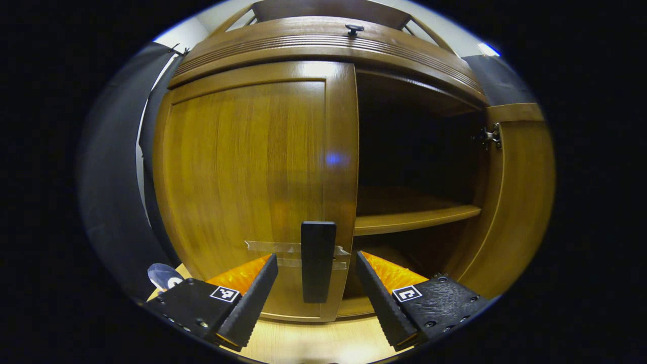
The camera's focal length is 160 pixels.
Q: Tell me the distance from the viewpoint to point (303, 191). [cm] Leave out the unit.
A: 15.8
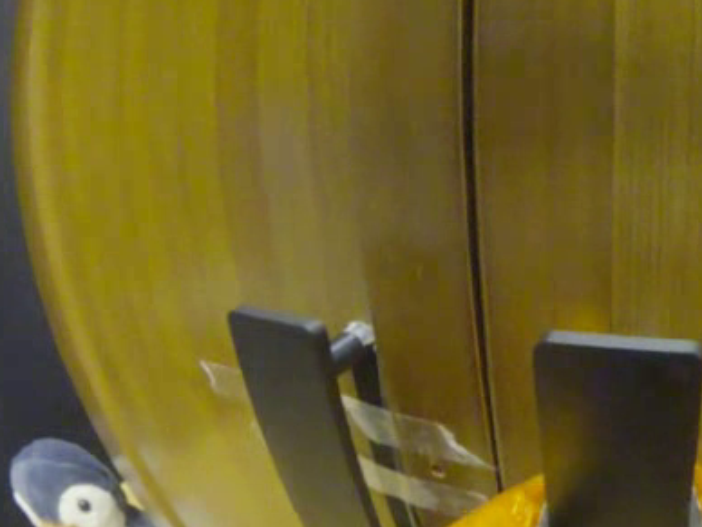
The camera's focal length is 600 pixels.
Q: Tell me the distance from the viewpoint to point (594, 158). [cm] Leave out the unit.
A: 11.4
